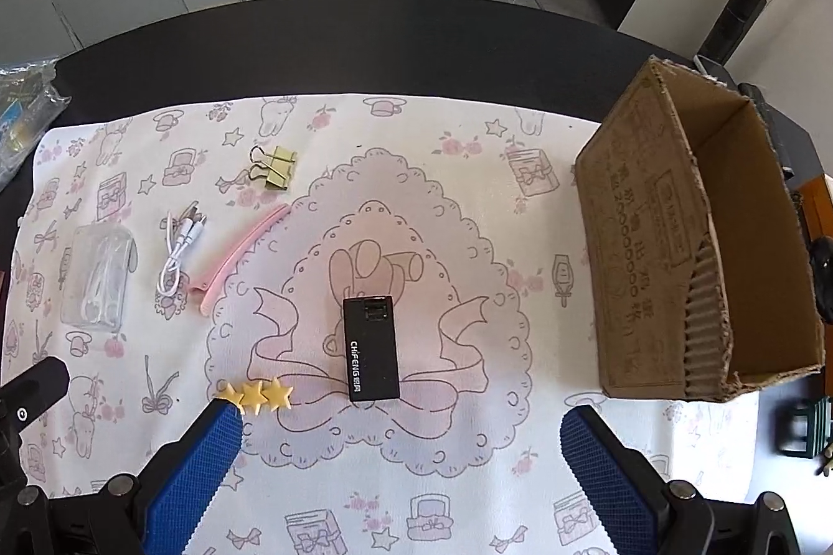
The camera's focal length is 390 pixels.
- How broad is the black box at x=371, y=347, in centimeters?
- Approx. 3.1 centimeters
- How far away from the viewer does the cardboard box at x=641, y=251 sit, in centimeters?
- Approx. 20.2 centimeters
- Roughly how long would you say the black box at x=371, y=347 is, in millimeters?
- Approx. 66 millimeters
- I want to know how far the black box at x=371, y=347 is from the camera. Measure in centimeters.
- Approx. 23.9 centimeters
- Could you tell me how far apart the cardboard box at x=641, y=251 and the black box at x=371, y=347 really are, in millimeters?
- Approx. 180 millimeters
